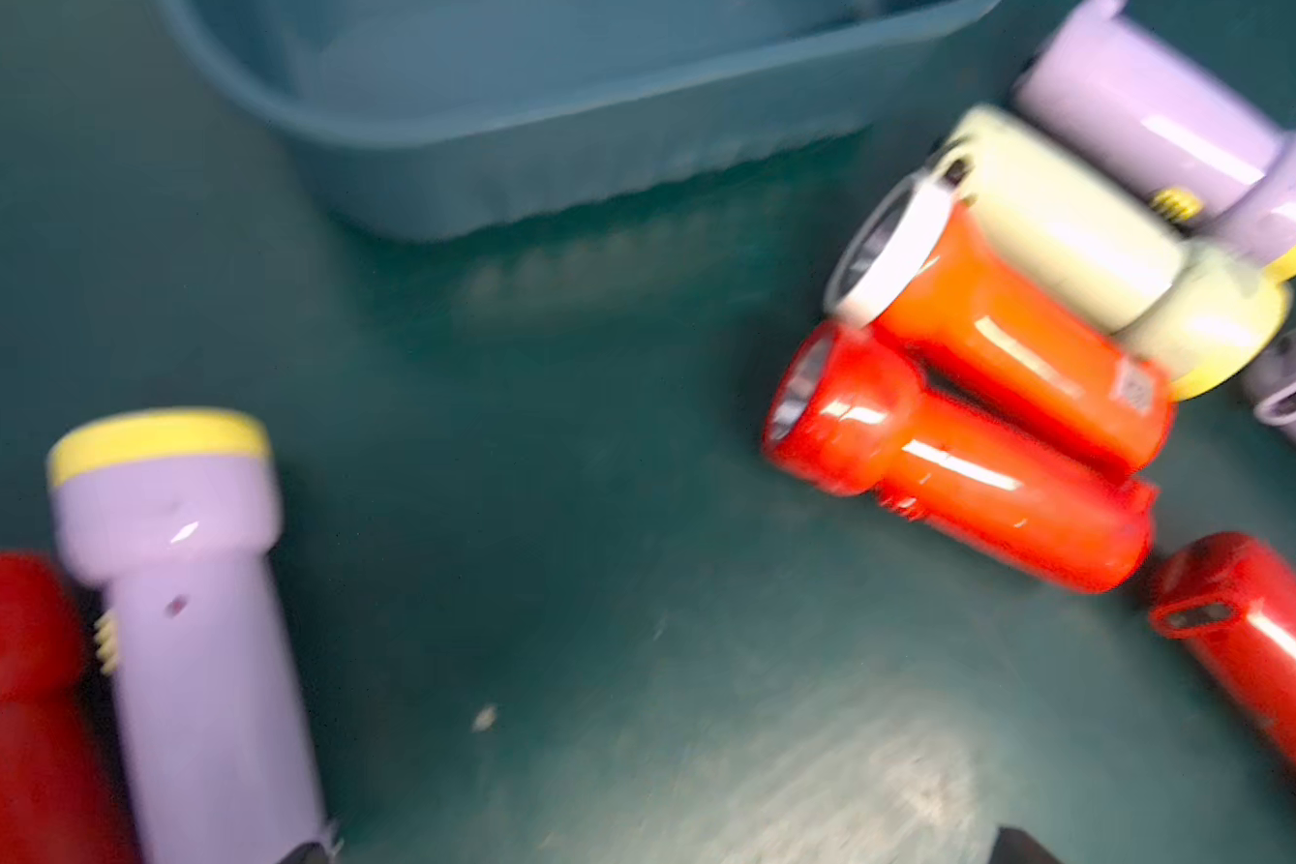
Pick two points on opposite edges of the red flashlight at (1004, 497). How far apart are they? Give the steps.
Real size ≈ 12.3 cm
Edges: (785, 379), (1136, 568)
Apparent size = √((1136 - 785)² + (568 - 379)²) = 399 px
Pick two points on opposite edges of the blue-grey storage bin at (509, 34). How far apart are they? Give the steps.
Real size ≈ 18.5 cm
Edges: (182, 45), (931, 45)
Apparent size = 931 - 182 = 749 px
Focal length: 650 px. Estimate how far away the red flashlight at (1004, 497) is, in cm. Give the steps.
Depth = focal length × real size / apparent size = 650 × 12.3 / 399 = 20.0 cm
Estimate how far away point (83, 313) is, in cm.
19.3
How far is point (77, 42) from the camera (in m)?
0.21
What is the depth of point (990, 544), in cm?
20.4
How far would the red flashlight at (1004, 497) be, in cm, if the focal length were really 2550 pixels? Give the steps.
Depth = focal length × real size / apparent size = 2550 × 12.3 / 399 = 78.6 cm
